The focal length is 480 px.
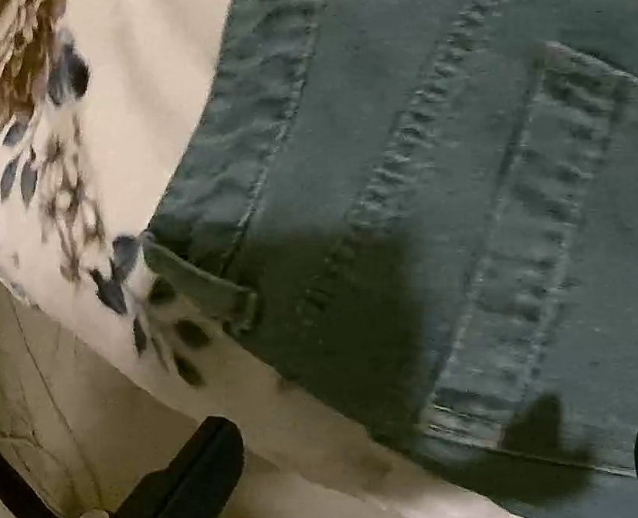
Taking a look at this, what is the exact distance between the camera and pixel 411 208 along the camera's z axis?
13.5cm

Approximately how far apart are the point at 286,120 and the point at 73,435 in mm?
902

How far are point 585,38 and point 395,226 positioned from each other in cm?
8.4

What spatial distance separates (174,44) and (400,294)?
0.140 metres

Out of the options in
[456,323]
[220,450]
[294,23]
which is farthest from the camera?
[294,23]

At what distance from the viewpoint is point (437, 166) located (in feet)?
0.435

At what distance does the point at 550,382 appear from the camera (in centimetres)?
11.9

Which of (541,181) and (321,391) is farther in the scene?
(321,391)

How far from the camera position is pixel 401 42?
140mm

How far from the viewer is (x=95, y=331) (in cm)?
19.0

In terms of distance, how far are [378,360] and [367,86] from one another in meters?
0.086

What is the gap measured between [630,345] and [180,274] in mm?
146

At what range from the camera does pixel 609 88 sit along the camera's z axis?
114 millimetres

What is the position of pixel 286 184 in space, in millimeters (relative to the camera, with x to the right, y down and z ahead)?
(-11, -24, 151)

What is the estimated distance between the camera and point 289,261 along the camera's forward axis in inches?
5.82

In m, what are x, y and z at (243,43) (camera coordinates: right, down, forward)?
(-0.032, -0.080, 0.164)

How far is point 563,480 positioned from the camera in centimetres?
11.7

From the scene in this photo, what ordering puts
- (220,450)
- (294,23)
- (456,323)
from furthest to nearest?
(294,23), (456,323), (220,450)

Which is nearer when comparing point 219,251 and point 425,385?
point 425,385

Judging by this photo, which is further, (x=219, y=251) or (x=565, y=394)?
(x=219, y=251)

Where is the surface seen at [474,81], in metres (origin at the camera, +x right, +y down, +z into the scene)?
(0.045, -0.054, 0.130)

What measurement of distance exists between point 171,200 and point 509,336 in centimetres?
12.5

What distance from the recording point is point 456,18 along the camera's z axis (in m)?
0.133
